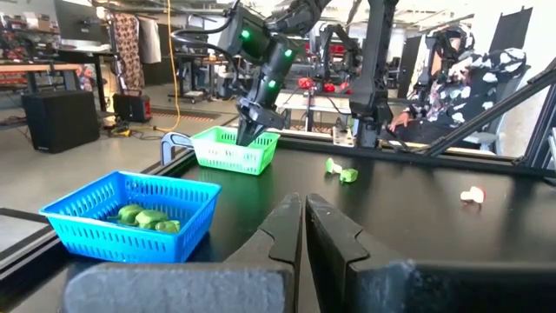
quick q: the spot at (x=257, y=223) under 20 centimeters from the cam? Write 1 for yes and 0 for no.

0

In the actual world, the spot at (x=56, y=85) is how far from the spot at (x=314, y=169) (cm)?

Around 422.4 centimeters.

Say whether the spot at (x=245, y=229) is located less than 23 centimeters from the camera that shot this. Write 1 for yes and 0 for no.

0

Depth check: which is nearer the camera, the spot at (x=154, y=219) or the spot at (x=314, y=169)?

The spot at (x=154, y=219).

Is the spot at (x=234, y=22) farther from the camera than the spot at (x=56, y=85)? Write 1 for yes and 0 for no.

0

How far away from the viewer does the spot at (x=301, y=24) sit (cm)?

Around 46.2 centimeters.

